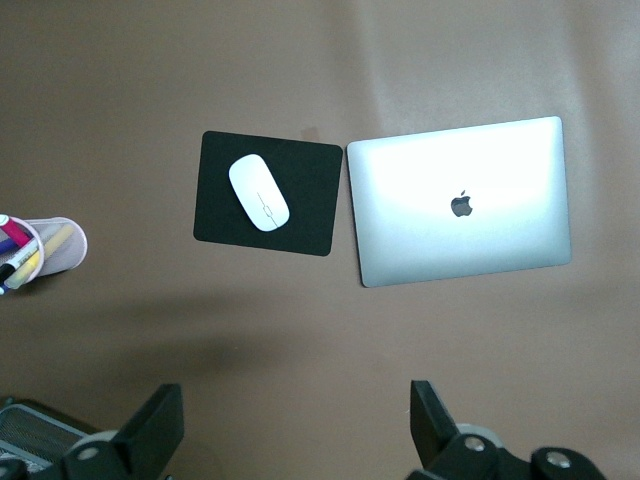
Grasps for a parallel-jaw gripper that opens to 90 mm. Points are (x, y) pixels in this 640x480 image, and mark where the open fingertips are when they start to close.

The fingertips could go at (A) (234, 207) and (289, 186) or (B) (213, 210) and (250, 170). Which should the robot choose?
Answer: A

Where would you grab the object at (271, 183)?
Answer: [[237, 206], [283, 180]]

